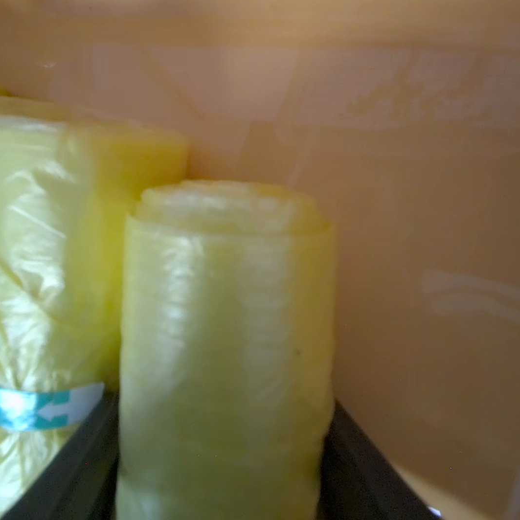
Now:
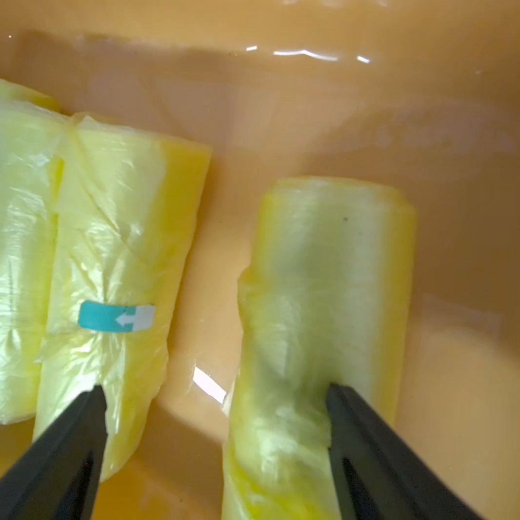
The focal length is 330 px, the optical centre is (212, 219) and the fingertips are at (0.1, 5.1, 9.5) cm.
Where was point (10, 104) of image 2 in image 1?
out of view
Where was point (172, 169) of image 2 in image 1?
[108, 177]
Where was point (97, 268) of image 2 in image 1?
out of view
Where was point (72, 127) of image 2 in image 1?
out of view
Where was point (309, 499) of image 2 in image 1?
out of view
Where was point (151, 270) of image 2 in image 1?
[89, 333]
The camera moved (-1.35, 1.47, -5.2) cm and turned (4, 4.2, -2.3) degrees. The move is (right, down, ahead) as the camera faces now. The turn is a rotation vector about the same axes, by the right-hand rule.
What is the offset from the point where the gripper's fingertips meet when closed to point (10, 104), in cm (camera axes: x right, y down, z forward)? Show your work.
Same point in image 1: out of view, so can't triangulate
Depth by eye ≈ 14.5 cm
Right of the camera ≈ -8.9 cm
Down from the camera ≈ -4.7 cm
From the fingertips = (right, down, depth) − fingertips = (-8.9, -4.7, 14.5) − (0.1, 5.1, 9.5) = (-9.0, -9.8, 5.0) cm
Would closing now pinch that exact spot? no
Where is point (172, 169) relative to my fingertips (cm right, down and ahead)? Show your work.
Same point in image 1: (108, 177)
Lens distortion: small
Without the rotation = (108, 177) rotated by (-4, -4.2, 2.3) degrees = (83, 195)
Shift in x = 83 − 172 = -89 px
Pixels from centre = 83 − 212 = -129 px
Depth = (focal length × move right − pixels from centre × move ahead) / shift = (330 × (-1.35) − (-129) × (-5.2)) / (-89) = (-445.5 − 670.8) / (-89) = -1116.3 / (-89) = 12.5 cm
Right of the camera = (x − centre x) × depth / focal length = (172 − 212) × 12.5 / 330 = -1.5 cm
Down from the camera = (y − centre y) × depth / focal length = (169 − 219) × 12.5 / 330 = -1.9 cm
From the fingertips = (right, down, depth) − fingertips = (-1.5, -1.9, 12.5) − (0.1, 5.1, 9.5) = (-1.6, -7.0, 3.0) cm
Would closing now pinch that exact spot? no
